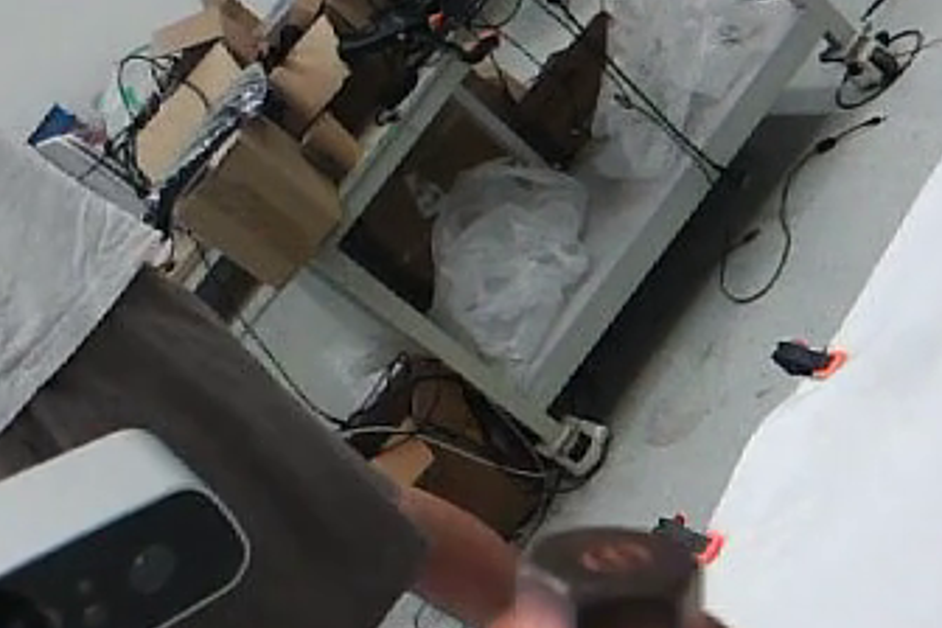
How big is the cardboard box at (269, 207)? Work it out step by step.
Physical span: about 21.1 cm
Edge pixels: (211, 164), (321, 246)
Span in pixels = sqrt((321 - 211)^2 + (246 - 164)^2) = 137 px
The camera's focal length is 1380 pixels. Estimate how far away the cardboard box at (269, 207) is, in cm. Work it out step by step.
Depth = focal length * physical span / span in pixels = 1380 * 21.1 / 137 = 212.5 cm
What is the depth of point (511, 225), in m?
2.680
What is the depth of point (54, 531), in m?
0.158
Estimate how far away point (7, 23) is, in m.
3.564
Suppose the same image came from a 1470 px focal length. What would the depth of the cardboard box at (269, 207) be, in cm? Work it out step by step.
Depth = focal length * physical span / span in pixels = 1470 * 21.1 / 137 = 226.4 cm
